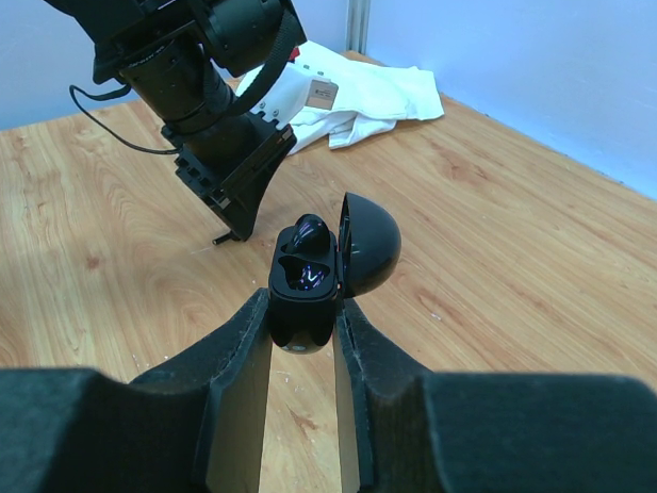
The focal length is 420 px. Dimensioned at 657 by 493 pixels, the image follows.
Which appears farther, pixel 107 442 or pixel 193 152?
pixel 193 152

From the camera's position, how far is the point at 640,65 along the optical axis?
496 mm

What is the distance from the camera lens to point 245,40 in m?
0.26

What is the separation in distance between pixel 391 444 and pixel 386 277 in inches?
2.77

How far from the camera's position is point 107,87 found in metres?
0.64

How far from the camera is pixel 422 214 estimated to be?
474 millimetres

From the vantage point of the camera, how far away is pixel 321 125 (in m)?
0.56

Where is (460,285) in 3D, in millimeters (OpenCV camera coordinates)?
(126, 38, 398)

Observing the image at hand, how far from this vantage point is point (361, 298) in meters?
0.38

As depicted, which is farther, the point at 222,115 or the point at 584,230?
the point at 584,230

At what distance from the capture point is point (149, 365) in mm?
325

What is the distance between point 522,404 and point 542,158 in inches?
24.52

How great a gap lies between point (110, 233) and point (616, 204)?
1.915ft

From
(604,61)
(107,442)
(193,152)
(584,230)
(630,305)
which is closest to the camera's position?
(107,442)

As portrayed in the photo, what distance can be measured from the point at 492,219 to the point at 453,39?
38.8cm

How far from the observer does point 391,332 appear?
35.7 centimetres

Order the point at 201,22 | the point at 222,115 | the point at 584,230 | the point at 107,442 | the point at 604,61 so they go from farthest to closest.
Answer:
the point at 604,61 → the point at 584,230 → the point at 222,115 → the point at 201,22 → the point at 107,442

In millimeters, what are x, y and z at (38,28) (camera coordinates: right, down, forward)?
(-404, -305, 564)

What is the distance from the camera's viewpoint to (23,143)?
557 mm

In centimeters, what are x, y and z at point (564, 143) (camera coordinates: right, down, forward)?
(34.5, -15.1, 60.5)

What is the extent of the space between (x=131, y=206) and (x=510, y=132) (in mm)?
537

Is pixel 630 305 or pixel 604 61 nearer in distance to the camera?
pixel 630 305

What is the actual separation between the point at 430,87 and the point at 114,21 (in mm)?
551
